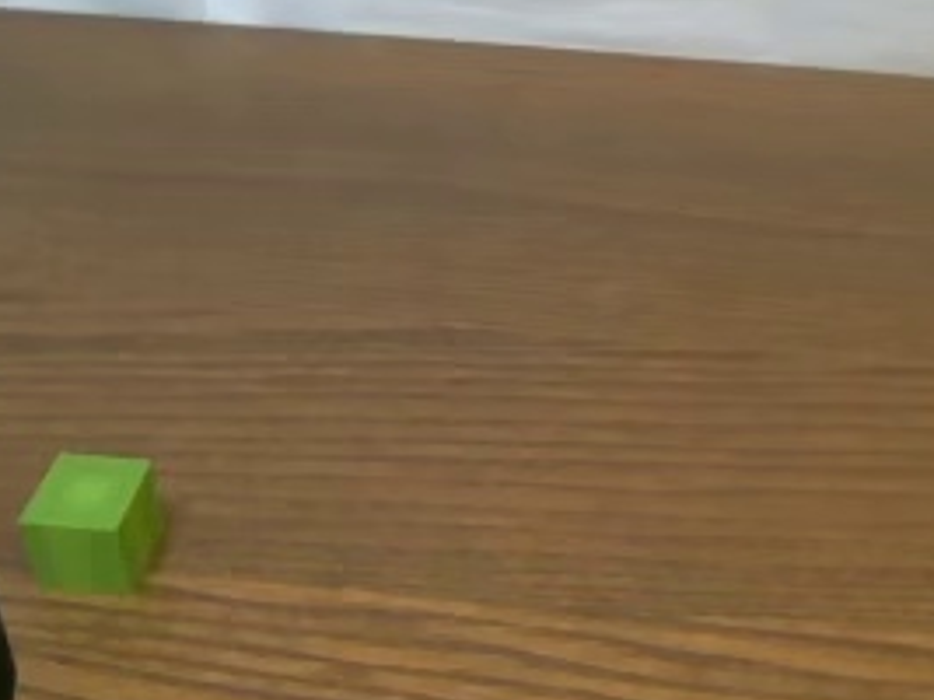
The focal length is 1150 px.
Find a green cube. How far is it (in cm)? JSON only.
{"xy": [96, 505], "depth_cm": 30.6}
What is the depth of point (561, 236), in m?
0.475
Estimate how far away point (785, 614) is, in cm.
31.6
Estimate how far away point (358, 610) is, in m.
0.309
